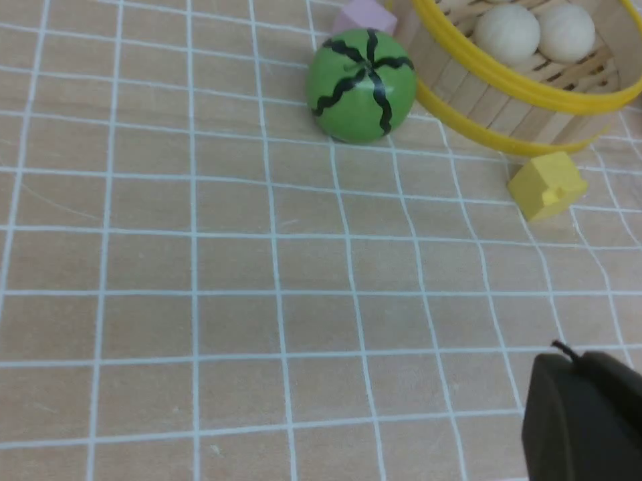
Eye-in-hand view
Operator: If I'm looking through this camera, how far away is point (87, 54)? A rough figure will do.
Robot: Approximately 42cm.
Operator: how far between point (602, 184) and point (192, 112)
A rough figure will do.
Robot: Estimated: 33cm.
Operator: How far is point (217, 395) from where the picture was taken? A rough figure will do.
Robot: It's about 32cm away.
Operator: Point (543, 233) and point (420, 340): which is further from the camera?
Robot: Point (543, 233), I'd say.
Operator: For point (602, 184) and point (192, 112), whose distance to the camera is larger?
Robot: It's point (602, 184).
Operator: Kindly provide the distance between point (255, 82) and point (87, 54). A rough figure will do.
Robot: My estimate is 11cm.
